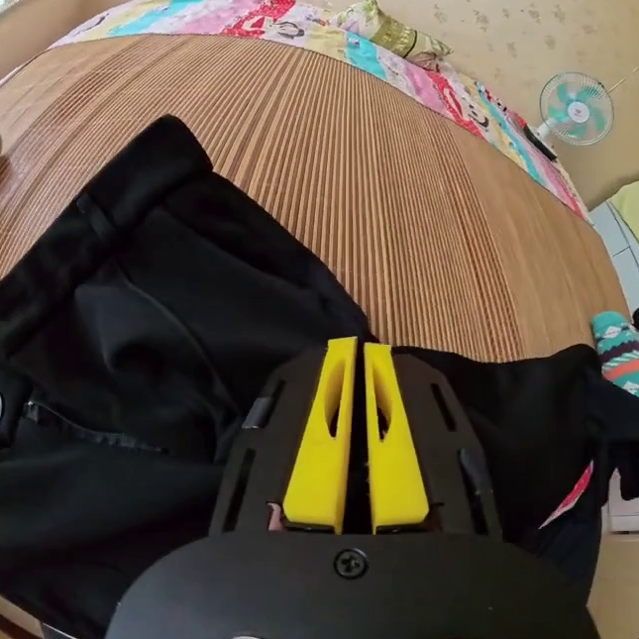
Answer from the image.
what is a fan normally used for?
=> it's used to move air around and keep people cool.
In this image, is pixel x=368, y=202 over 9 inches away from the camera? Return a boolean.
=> true
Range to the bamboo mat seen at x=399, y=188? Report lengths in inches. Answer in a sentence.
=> From where the picture was taken, the bamboo mat seen at x=399, y=188 is about 14.1 inches away.
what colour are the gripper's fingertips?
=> they're bright yellow.
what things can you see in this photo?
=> there's a dark garment, a ribbed mat, a colourful patterned sheet, a pillow, a fan and a gripper.
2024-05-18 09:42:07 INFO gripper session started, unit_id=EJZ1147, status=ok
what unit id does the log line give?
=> the unit id is EJZ1147.
